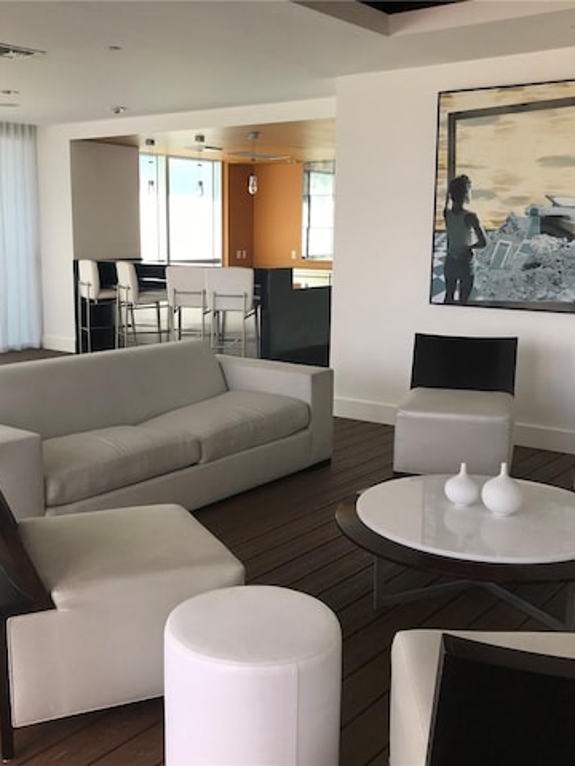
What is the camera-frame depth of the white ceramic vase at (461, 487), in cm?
286.5
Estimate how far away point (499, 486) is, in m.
2.773
